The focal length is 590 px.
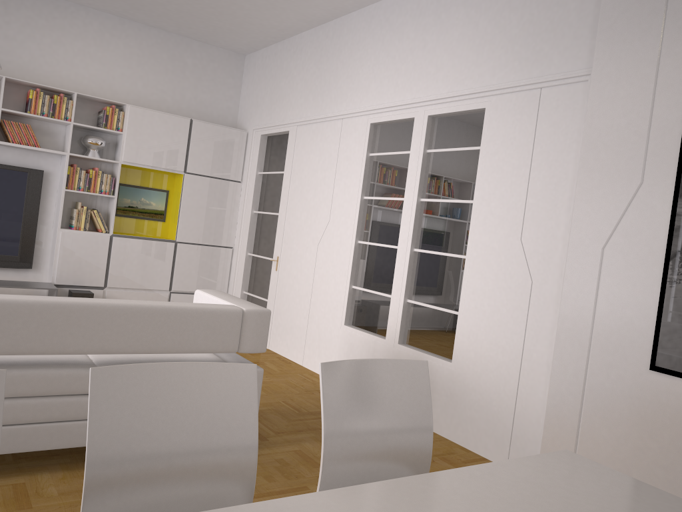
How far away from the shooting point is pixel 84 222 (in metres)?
6.49

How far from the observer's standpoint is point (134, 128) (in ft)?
21.8

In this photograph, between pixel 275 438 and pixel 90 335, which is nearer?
pixel 90 335

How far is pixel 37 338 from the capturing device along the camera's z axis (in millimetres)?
2790

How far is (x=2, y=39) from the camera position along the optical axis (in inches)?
243

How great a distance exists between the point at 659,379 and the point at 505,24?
256 cm

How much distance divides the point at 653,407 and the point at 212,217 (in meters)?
5.47

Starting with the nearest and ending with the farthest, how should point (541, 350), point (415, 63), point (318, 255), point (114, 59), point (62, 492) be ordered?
point (62, 492) → point (541, 350) → point (415, 63) → point (318, 255) → point (114, 59)

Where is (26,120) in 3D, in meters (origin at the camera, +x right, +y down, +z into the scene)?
(-3.35, -1.31, 6.30)

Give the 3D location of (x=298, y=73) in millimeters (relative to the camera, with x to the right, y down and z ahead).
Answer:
(-475, -1876, 6524)

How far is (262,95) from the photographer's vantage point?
284 inches

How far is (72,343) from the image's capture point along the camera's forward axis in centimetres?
288

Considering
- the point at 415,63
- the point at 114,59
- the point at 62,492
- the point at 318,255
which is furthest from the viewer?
the point at 114,59

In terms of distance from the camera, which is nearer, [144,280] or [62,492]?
[62,492]

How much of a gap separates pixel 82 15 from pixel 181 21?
3.56 ft

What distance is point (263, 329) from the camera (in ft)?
11.4

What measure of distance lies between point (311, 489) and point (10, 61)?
18.4 ft

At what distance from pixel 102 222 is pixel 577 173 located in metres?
5.09

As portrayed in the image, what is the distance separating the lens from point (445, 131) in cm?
458

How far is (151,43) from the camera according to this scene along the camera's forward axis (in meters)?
7.04

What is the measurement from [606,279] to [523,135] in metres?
1.20

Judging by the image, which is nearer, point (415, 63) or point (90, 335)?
point (90, 335)

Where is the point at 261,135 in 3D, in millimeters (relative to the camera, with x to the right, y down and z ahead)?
(-959, -1308, 7118)
